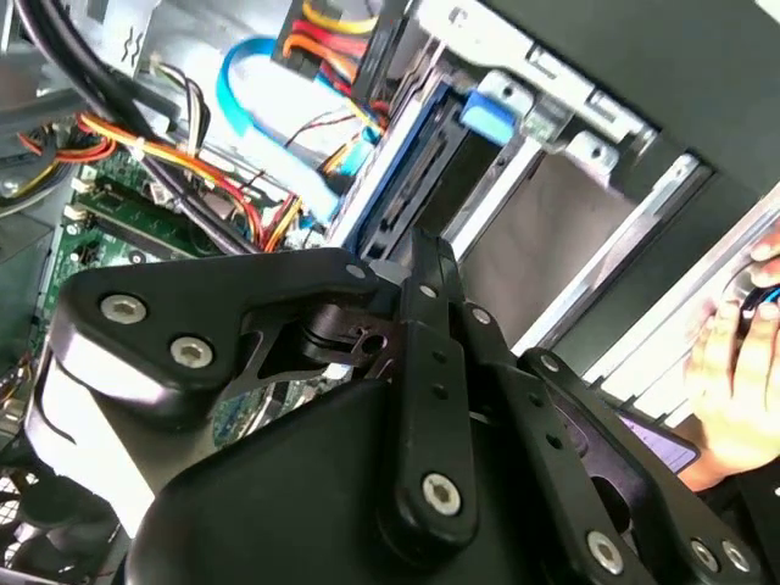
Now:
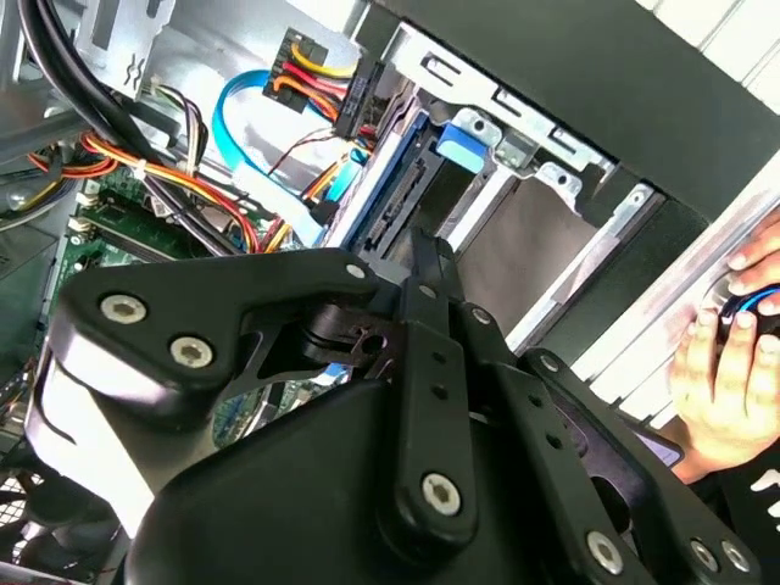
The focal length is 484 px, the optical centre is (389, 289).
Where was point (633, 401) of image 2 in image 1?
[648, 398]
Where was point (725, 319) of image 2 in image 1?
[747, 313]
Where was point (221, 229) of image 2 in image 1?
[224, 216]
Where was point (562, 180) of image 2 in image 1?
[596, 153]
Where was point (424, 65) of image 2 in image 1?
[452, 19]
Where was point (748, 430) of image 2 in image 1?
[769, 427]
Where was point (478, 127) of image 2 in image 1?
[506, 93]
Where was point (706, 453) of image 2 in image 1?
[722, 453]
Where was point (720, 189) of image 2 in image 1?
[773, 160]
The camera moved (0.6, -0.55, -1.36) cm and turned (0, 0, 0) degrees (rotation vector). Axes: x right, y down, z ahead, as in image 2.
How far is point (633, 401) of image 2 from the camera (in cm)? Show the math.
Match in image 1: (648, 398)
Lens distortion: small
Without the rotation = (648, 398) rotated by (0, 0, 0) degrees = (648, 398)
Disparity in x = 648 - 633 = 15 px
Pixels from centre = 648 - 389 = 259 px
Depth = (focal length * move right - pixels from centre * move ahead) / disparity = (484 * 0.6 - 259 * (-1.36)) / 15 = (290.4 - (-352.24)) / 15 = 642.64 / 15 = 42.8 cm
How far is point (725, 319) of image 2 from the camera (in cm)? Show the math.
Match in image 1: (747, 313)
Lens distortion: small
Without the rotation = (747, 313) rotated by (0, 0, 0) degrees = (747, 313)
Disparity in x = 747 - 725 = 22 px
Pixels from centre = 747 - 389 = 358 px
Depth = (focal length * move right - pixels from centre * move ahead) / disparity = (484 * 0.6 - 358 * (-1.36)) / 22 = (290.4 - (-486.88)) / 22 = 777.28 / 22 = 35.3 cm
